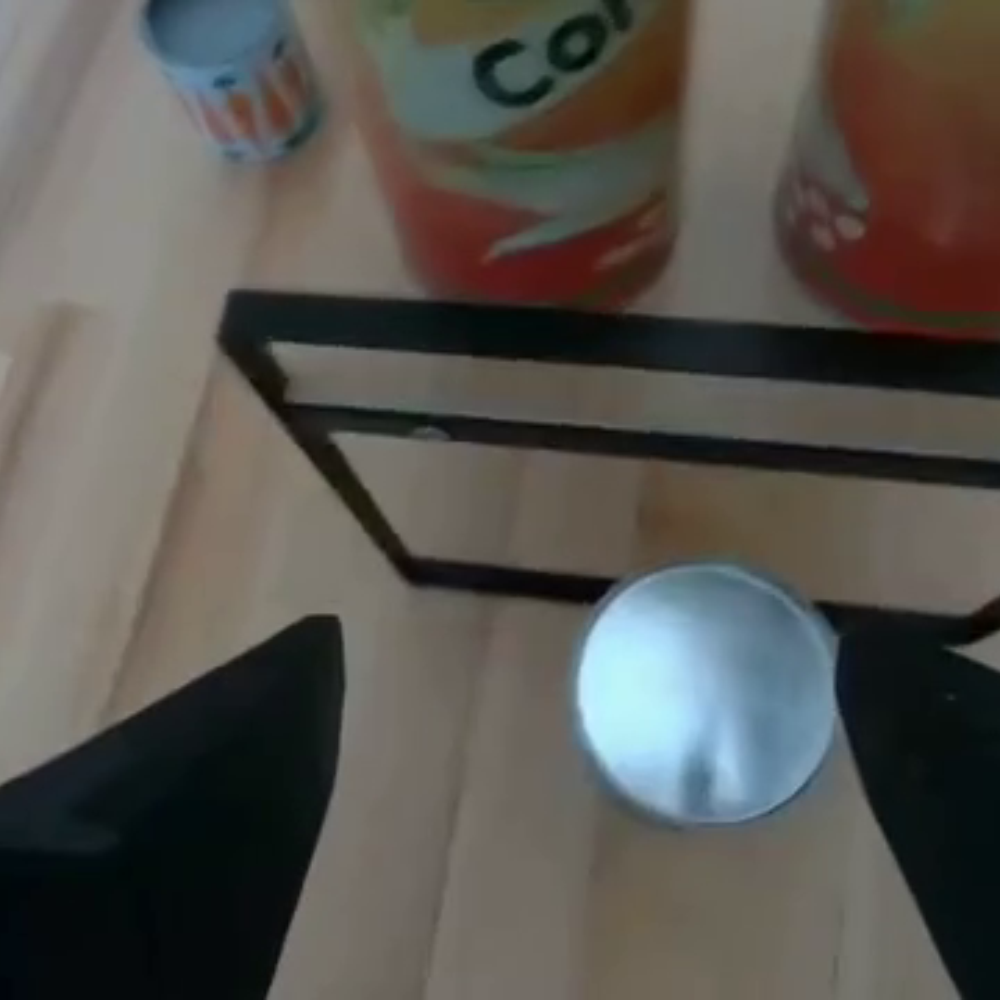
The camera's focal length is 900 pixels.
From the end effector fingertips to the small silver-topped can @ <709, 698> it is 0.123 metres.
